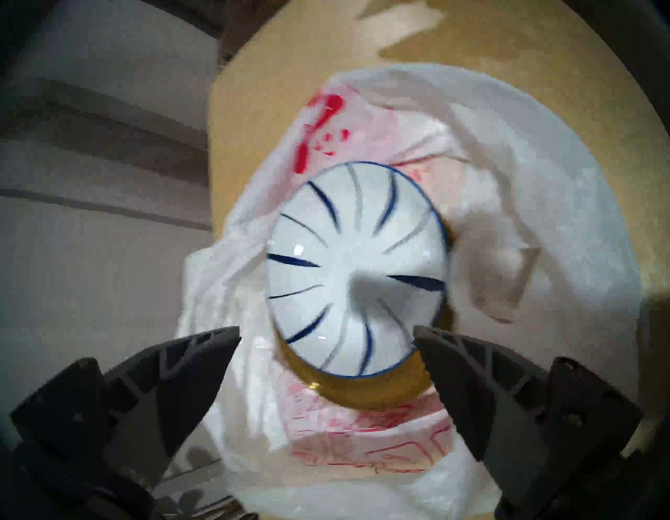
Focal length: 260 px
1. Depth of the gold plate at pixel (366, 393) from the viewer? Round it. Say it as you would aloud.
twenty-three centimetres
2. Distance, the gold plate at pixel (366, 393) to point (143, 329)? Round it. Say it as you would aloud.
one hundred forty-one centimetres
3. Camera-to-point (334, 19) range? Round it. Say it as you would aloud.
thirty-four centimetres
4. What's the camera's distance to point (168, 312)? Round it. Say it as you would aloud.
one hundred seventeen centimetres
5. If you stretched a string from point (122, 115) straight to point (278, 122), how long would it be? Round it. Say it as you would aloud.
one hundred seventy-four centimetres
